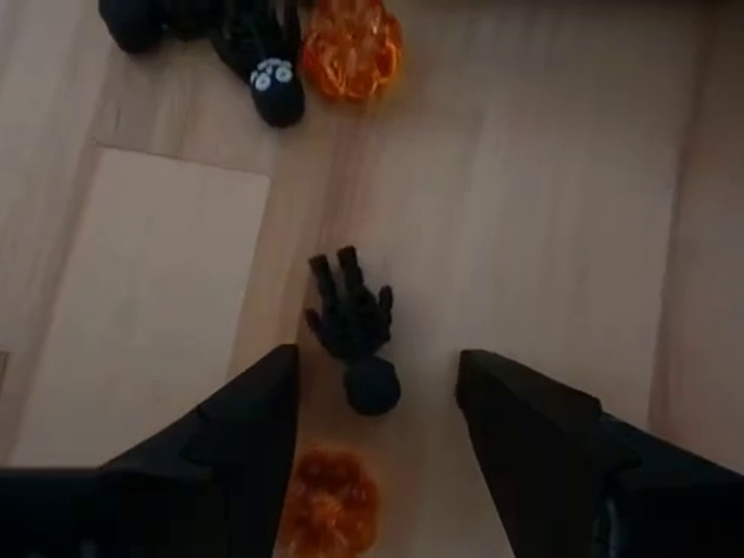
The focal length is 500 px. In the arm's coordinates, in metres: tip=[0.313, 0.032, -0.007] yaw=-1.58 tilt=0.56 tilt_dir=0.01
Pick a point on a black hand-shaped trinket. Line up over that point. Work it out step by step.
Black hand-shaped trinket: at (355, 323)
Spot straight below the gripper: (394, 371)
Offset right in the picture ≈ -0.008 m
Offset up in the picture ≈ 0.010 m
Picture right, in the arm's axes = (cos(yaw), sin(yaw)) = (cos(-1.58), sin(-1.58)) = (-0.009, -1.000)
Picture up, in the arm's axes = (-sin(yaw), cos(yaw)) = (1.000, -0.009)
Move = offset right * picture right + offset up * picture up = -0.008 * (-0.009, -1.000) + 0.010 * (1.000, -0.009) = (0.010, 0.008) m
Goal = tip + move = (0.313, 0.032) + (0.010, 0.008) = (0.323, 0.040) m
Distance to move = sqrt(0.010^2 + 0.008^2) = 0.013 m
Lined up already (within 0.02 m)? 0.013 < 0.02, so yes
